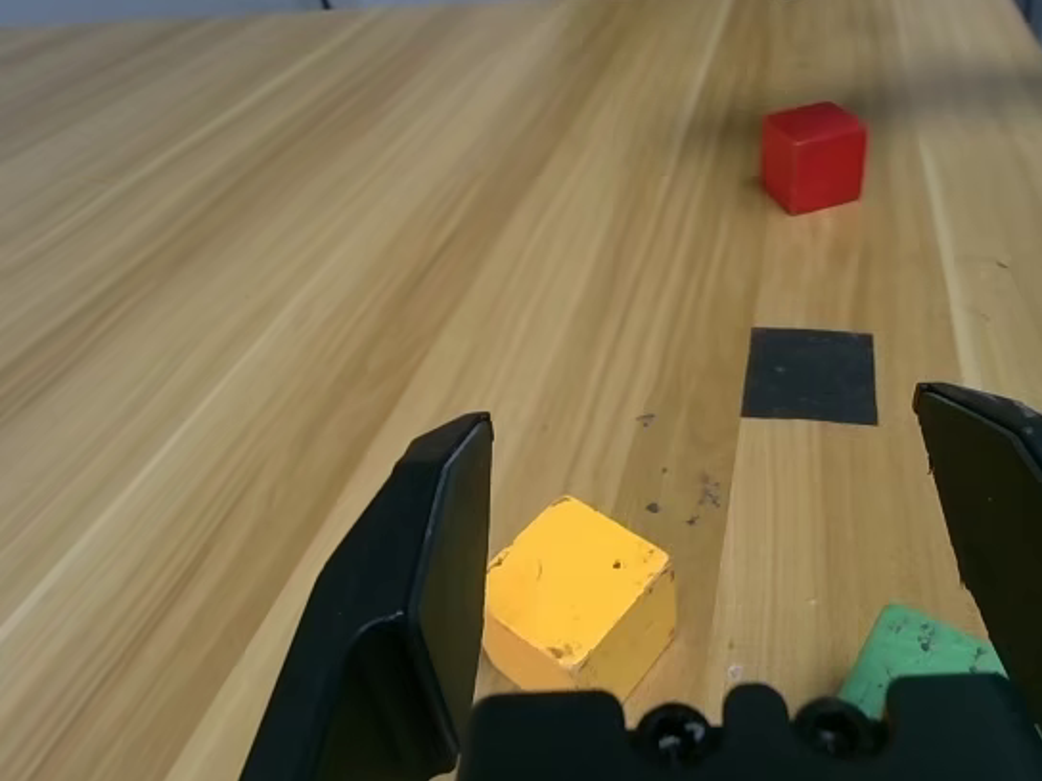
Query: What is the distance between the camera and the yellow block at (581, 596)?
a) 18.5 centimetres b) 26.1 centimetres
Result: a
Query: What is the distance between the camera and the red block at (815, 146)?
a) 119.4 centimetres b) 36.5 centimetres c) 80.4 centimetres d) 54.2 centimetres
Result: b
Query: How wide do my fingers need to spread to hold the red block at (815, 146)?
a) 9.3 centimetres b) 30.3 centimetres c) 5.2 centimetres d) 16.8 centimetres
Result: c
